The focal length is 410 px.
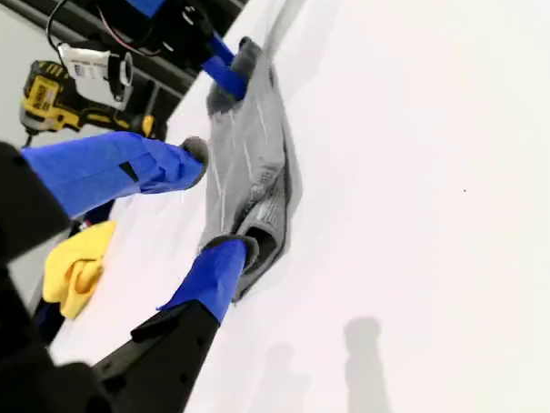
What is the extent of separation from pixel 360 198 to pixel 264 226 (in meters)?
0.065

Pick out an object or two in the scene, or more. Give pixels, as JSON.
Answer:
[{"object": "towel", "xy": [249, 158]}]

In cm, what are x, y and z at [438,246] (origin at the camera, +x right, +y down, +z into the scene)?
(6.6, 1.6, 16.6)

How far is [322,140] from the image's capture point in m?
0.279

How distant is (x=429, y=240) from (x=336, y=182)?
84 mm

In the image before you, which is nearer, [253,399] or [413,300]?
[413,300]

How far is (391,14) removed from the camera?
26.8cm

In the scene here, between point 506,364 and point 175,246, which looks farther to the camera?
point 175,246

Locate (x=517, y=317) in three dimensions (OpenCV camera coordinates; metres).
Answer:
(0.076, 0.035, 0.130)

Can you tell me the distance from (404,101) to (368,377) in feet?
0.464

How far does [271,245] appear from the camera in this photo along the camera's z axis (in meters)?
0.263

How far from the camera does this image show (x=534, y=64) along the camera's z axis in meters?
0.163

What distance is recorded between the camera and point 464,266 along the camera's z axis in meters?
0.153

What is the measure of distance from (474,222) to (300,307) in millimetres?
103

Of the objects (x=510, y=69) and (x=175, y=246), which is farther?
(x=175, y=246)

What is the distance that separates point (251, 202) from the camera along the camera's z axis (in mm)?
281

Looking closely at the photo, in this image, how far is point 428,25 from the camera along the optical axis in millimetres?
231

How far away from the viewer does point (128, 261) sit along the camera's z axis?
632 millimetres
